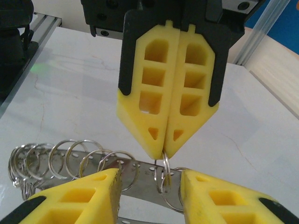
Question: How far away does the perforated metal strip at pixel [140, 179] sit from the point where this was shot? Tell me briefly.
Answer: The depth is 104 millimetres.

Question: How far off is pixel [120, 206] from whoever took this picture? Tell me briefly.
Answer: Pixel [120, 206] sits about 224 millimetres away.

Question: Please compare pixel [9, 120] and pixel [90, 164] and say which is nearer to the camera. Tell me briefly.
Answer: Pixel [90, 164].

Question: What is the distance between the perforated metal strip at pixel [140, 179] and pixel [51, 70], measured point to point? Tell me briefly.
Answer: Roughly 366 millimetres.

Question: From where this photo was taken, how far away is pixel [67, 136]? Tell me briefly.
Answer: Approximately 277 millimetres.

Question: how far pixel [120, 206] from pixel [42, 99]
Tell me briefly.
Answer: Looks like 225 millimetres.

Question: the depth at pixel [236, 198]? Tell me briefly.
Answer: It's roughly 67 millimetres from the lens.

